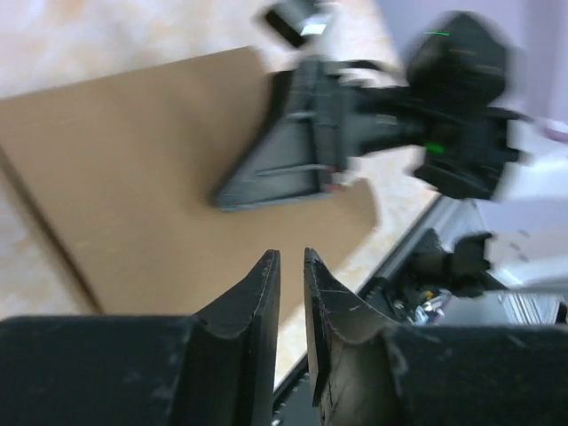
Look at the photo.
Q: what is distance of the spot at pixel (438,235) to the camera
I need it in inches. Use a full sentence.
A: The z-distance from the camera to the spot at pixel (438,235) is 26.8 inches.
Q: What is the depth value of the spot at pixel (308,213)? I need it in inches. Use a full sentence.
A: The spot at pixel (308,213) has a depth from the camera of 14.9 inches.
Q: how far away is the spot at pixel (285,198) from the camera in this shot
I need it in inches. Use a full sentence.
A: The camera is separated from the spot at pixel (285,198) by 10.3 inches.
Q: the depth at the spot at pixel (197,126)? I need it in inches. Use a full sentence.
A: The estimated depth of the spot at pixel (197,126) from the camera is 11.6 inches.
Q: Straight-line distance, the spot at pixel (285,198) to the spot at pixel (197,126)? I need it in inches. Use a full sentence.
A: The distance of the spot at pixel (285,198) from the spot at pixel (197,126) is about 4.1 inches.
